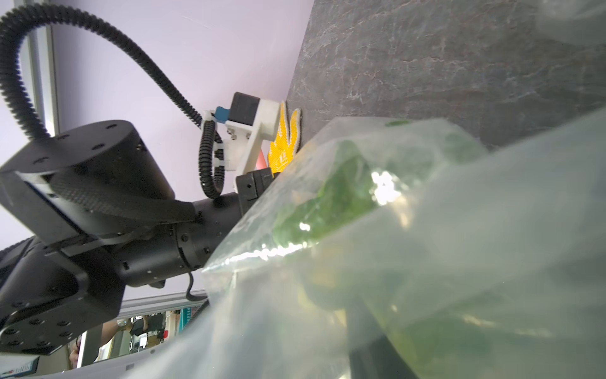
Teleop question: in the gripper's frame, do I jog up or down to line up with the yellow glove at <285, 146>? down
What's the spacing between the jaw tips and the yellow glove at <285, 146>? approx 13.5 in
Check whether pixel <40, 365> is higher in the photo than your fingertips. no
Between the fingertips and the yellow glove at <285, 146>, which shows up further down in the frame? the fingertips
